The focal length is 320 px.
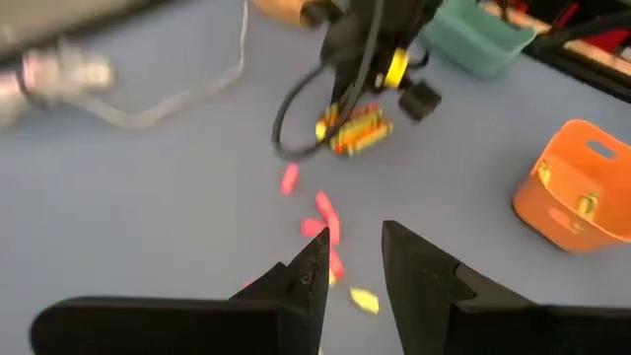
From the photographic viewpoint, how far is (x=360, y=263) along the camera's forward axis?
30.4cm

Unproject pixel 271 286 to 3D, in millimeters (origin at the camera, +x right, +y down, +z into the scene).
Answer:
(-9, 21, 62)

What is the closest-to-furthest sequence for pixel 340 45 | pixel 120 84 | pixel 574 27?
pixel 340 45, pixel 120 84, pixel 574 27

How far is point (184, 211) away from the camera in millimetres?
304

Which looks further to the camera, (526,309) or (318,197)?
(318,197)

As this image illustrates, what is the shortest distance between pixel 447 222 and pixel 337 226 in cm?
12.6

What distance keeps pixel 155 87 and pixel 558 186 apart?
51.7 centimetres

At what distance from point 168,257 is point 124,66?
268 mm

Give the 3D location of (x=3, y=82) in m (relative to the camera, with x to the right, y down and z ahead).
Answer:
(-0.319, -0.100, 0.321)

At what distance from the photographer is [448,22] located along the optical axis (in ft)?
1.653

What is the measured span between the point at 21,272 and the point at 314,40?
444 millimetres

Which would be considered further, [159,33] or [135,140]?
[159,33]

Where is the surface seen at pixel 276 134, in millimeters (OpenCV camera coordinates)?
(-48, -53, 366)

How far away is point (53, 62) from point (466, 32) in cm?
55.3

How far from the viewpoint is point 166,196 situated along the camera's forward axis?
1.012ft

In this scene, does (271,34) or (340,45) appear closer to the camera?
(340,45)

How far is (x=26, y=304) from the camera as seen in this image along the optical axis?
0.241 m

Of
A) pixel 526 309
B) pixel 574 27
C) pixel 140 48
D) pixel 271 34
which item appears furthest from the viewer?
pixel 574 27

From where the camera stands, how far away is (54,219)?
0.279 m

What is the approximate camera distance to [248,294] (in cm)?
6.0

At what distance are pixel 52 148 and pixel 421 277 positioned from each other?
385mm

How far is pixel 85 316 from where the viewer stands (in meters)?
0.035

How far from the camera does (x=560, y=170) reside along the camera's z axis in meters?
0.417
